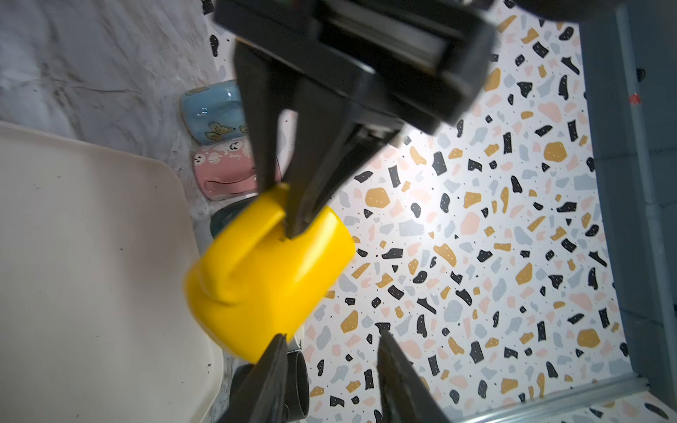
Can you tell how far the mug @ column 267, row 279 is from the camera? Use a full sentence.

Looking through the camera, the mug @ column 267, row 279 is about 132 mm away.

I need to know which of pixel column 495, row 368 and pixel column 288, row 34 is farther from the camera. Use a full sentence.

In this photo, of pixel column 495, row 368 and pixel column 288, row 34, the more distant one is pixel column 495, row 368.

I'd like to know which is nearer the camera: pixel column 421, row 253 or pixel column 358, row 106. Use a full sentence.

From the camera's viewpoint, the closer of pixel column 421, row 253 and pixel column 358, row 106 is pixel column 358, row 106.

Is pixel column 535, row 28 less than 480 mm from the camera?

no

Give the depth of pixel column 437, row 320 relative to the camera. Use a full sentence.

In camera coordinates, pixel column 437, row 320 has a depth of 660 mm.

